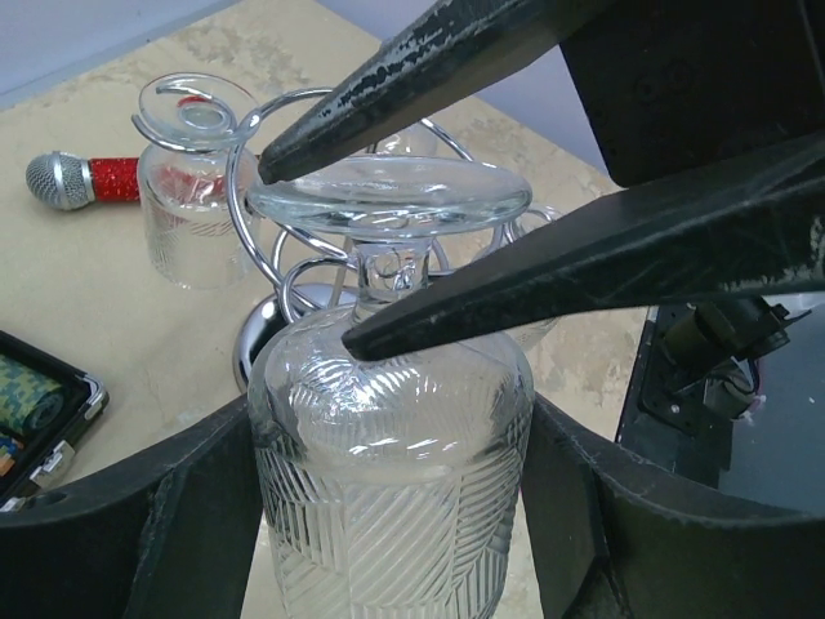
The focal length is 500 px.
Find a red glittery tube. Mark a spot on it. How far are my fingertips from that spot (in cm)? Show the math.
Where the fingertips would meet: at (392, 396), depth ≈ 14.8 cm
Red glittery tube: at (112, 174), depth ≈ 45.2 cm
Ahead = object depth - fingertip depth = 45.2 - 14.8 = 30.4 cm
Right of the fingertips ≈ -27.2 cm
Down from the fingertips ≈ -15.0 cm
Straight-line distance = √(ahead² + right² + down²) = √(30.4² + (-27.2)² + (-15.0)²) = 43.5 cm
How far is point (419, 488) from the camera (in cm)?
10.0
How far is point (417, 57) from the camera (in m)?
0.076
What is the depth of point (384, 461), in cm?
9.7
